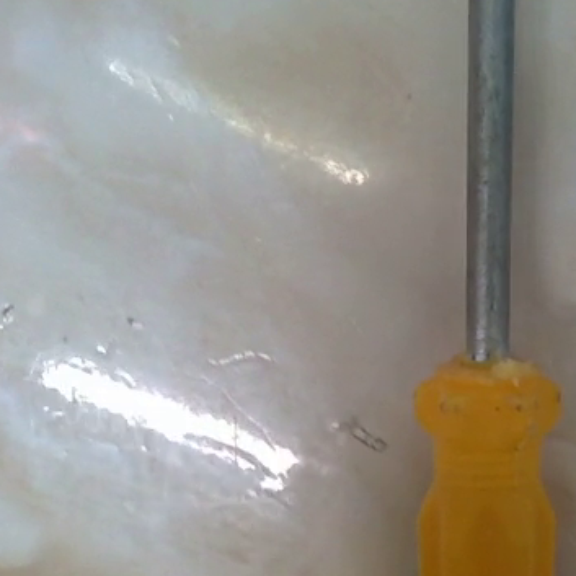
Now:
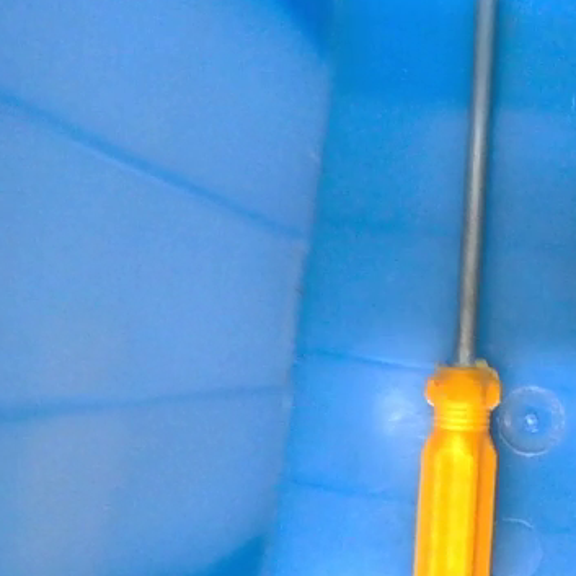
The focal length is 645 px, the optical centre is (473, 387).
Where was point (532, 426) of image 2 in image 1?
out of view
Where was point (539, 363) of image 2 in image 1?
out of view
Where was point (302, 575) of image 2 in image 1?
out of view
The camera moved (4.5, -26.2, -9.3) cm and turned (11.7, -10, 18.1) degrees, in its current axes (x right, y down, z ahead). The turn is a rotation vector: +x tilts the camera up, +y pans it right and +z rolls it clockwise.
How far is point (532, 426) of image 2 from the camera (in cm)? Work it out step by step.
Same point in image 1: out of view, so can't triangulate
Estimated depth ≈ 15.8 cm
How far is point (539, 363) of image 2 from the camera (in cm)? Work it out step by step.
Same point in image 1: out of view, so can't triangulate
Estimated depth ≈ 15.7 cm
